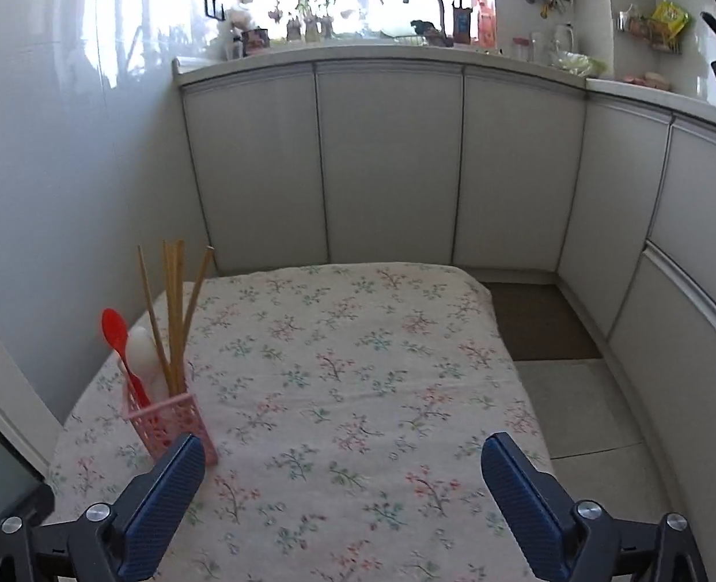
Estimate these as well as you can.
1. Which is closer: the cloth at (385, 352), the basket at (165, 423)?
A. the cloth B. the basket
B.
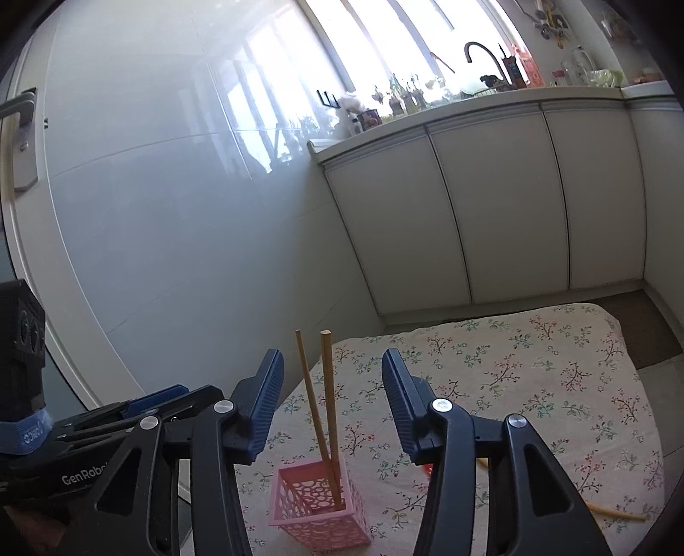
2. Which is closer: the spot at pixel (143, 279), the holder at (319, 509)?
A. the spot at pixel (143, 279) B. the holder at (319, 509)
B.
